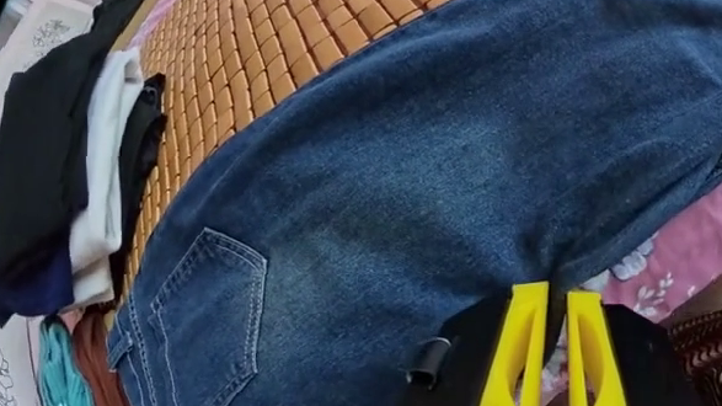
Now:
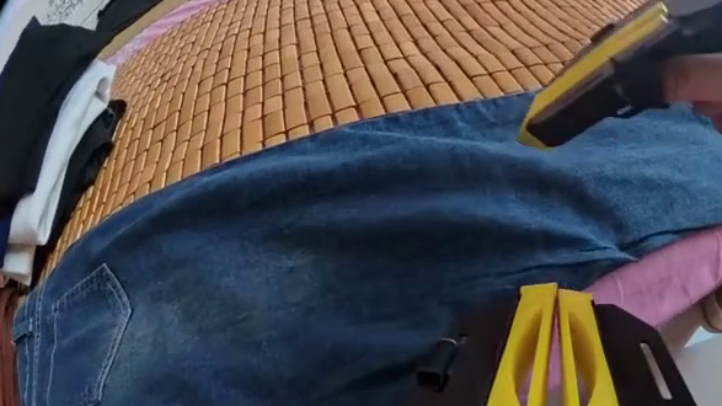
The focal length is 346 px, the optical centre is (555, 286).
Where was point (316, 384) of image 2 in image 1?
out of view
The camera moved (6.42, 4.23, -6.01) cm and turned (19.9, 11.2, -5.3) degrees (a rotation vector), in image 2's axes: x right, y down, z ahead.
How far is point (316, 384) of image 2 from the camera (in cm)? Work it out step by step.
In image 1: out of view, so can't triangulate
Depth by eye ≈ 15.3 cm
